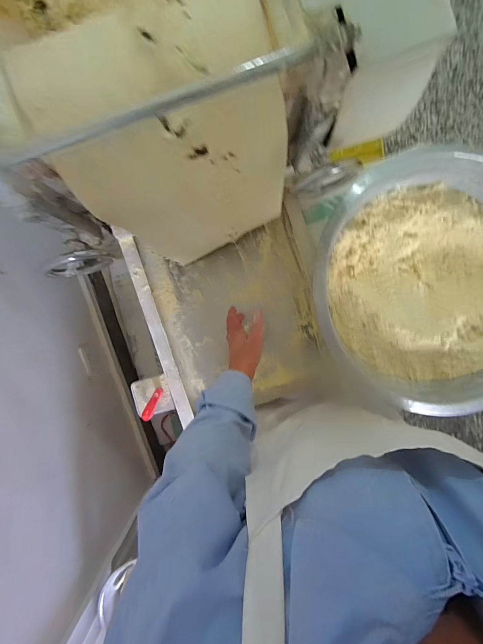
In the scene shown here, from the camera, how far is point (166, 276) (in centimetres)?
78.6

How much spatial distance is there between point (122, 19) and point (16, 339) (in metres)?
0.752

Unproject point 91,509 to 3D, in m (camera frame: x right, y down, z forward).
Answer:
(-0.391, 0.490, 0.791)

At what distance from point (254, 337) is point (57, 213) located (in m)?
0.324

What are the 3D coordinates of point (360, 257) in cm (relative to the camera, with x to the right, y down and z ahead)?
(28.2, -15.3, 71.7)

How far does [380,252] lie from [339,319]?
0.599 ft

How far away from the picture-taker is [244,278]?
78.9 cm

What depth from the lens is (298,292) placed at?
790 mm

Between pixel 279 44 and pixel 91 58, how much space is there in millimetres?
187

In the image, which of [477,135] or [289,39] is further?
[477,135]

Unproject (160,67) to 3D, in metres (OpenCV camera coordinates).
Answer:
(-0.078, -0.246, 0.294)

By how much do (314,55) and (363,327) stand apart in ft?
1.780

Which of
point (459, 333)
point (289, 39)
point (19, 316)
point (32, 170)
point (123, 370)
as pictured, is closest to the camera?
point (289, 39)

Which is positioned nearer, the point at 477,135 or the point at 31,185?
the point at 31,185

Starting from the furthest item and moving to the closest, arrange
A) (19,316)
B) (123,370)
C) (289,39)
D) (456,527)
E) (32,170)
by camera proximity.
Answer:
(123,370) > (19,316) > (32,170) > (289,39) > (456,527)

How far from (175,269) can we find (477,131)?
1.407 m

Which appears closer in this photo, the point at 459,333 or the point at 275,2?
the point at 275,2

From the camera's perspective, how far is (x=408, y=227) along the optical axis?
2.237 feet

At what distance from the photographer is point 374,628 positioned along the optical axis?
0.130 meters

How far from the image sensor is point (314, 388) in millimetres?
777

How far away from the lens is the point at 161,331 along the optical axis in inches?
28.90

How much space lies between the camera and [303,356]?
31.22 inches

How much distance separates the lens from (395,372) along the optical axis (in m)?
0.714
